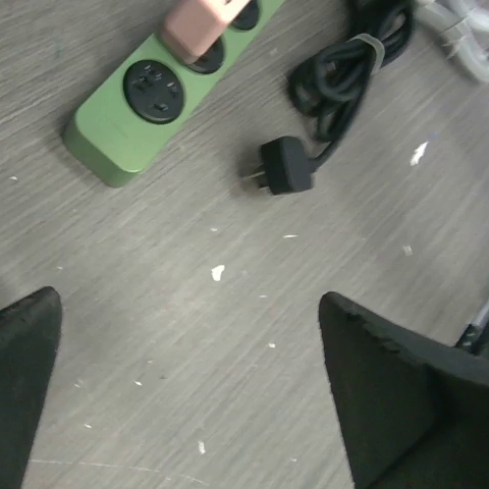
### Does moving the green power strip to the image centre require decreasing its x-coordinate?
A: no
B: yes
A

### Along the image's horizontal, which way should someone push the black plug to move it toward the green power strip, left or right?
A: left
B: right
A

### Relative to the black plug, which way, right or left in the camera view, is the gripper's sideways misalignment?
A: right
B: left
B

### Suppose a camera move to centre the round socket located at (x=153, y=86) is too small. Which side of centre will the round socket still be on, left or right?
A: right
B: left
B

